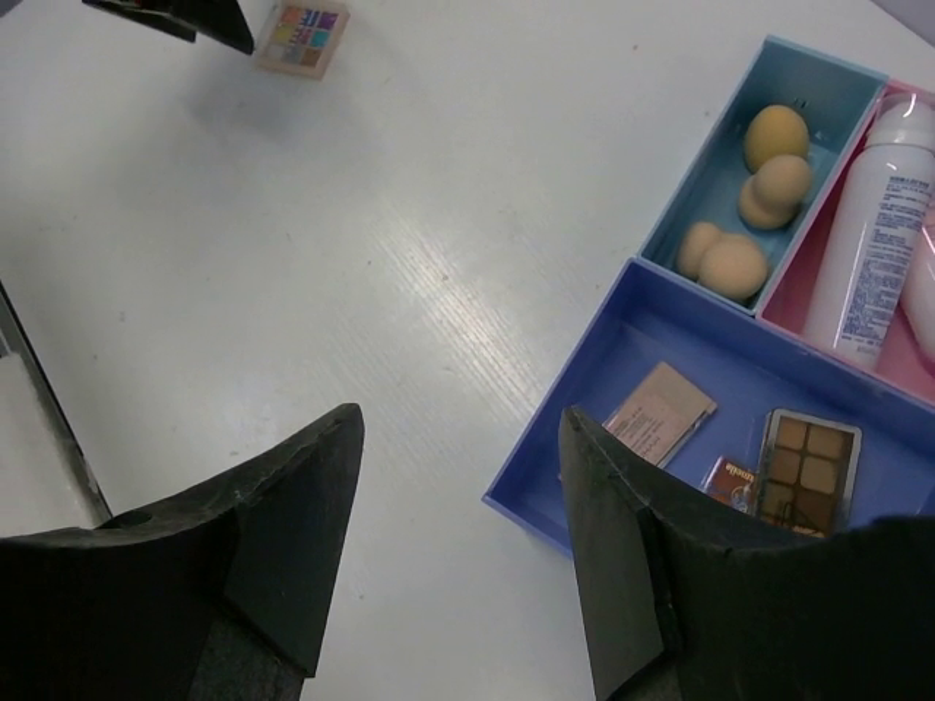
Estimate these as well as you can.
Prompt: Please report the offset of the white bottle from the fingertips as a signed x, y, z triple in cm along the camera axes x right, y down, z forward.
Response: (22.6, -9.0, 16.7)

